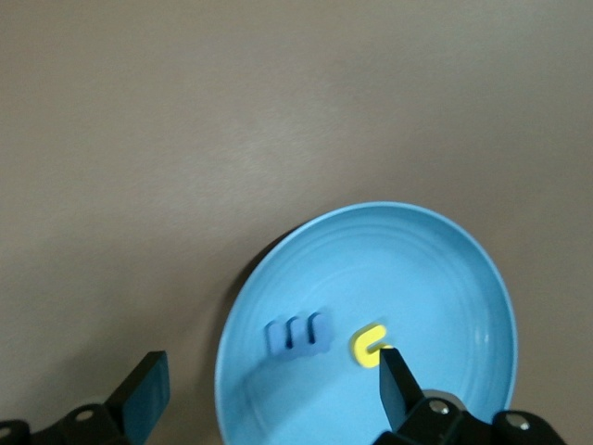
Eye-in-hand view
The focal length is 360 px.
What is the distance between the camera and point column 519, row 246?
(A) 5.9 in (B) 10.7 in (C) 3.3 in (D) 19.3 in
B
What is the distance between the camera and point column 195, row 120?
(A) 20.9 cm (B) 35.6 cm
A
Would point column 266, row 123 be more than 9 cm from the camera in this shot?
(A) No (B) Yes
B
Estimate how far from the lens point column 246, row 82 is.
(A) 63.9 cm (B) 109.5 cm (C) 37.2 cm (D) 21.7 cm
D
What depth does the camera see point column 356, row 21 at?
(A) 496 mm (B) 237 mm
B
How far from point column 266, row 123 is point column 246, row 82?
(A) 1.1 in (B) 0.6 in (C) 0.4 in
A
